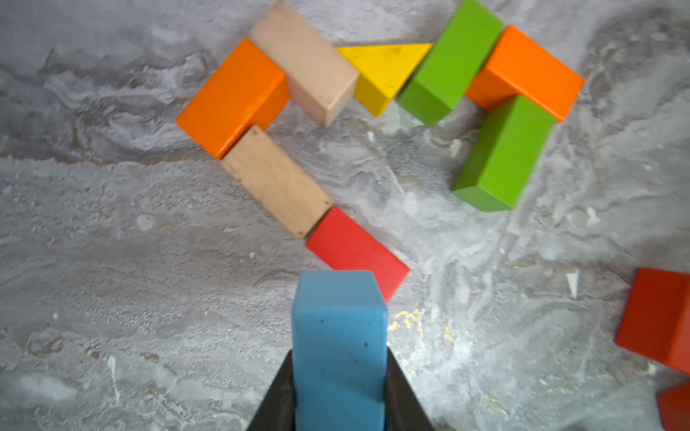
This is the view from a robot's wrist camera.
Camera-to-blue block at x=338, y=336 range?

71 millimetres.

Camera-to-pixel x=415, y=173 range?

169 millimetres.

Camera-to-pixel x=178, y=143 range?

155 millimetres.

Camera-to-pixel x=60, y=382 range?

148 millimetres.

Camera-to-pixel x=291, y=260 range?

161 millimetres.

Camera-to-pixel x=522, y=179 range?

145 millimetres.

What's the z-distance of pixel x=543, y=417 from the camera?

178 millimetres.

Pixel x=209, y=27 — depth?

156 millimetres.

